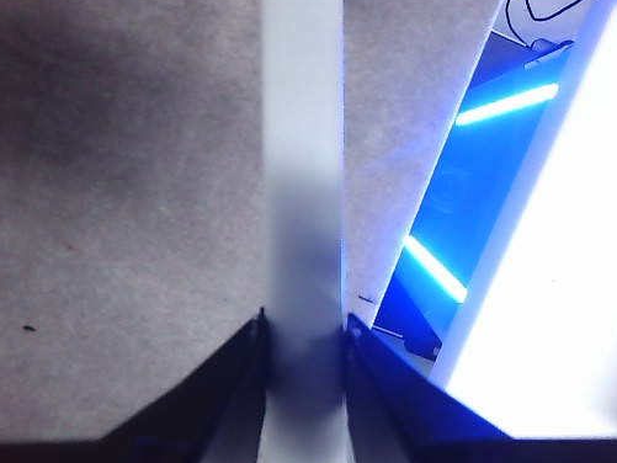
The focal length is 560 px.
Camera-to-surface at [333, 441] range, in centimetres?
I'd say 9.0 centimetres.
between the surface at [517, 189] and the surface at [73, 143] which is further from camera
That would be the surface at [517, 189].
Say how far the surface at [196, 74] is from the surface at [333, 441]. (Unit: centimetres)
Best guess: 20.0 centimetres.
